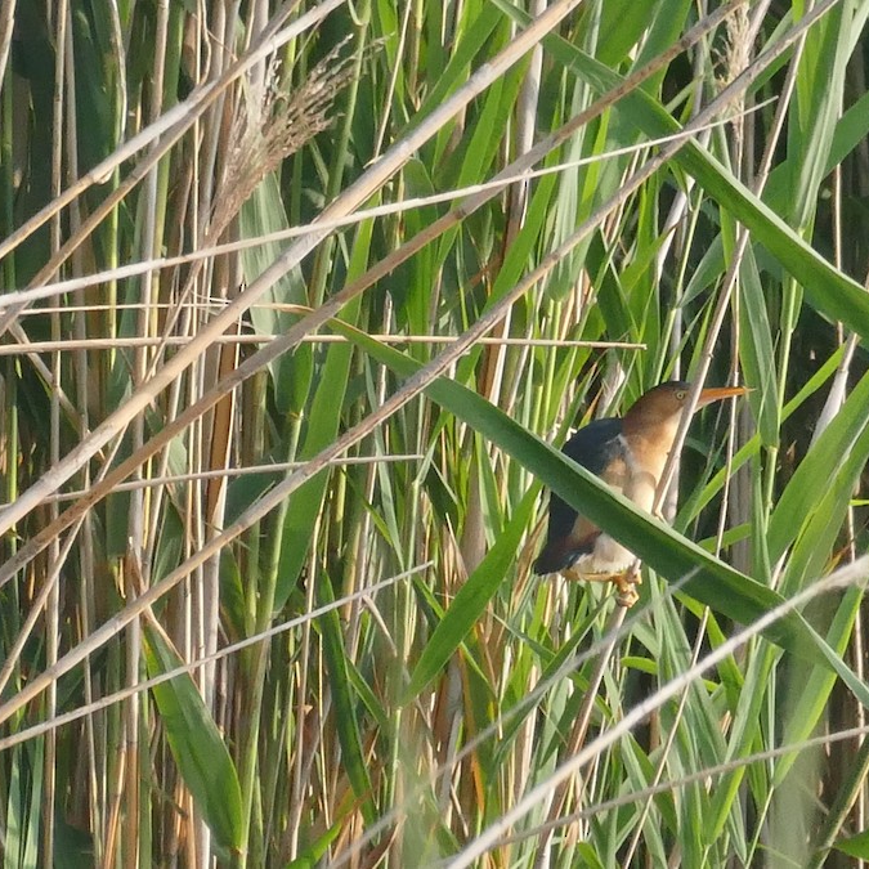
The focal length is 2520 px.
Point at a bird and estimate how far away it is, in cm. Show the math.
Pixel: (623, 471)
Endpoints: (567, 577), (677, 381)
Apparent span = √((677 − 567)² + (577 − 381)²) = 225 px
Real span ≈ 18.2 cm
Distance from the camera = focal length × real span / apparent span = 2520 × 18.2 / 225 = 203.8 cm
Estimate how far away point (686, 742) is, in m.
1.832
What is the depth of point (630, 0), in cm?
165.8
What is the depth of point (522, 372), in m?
1.835
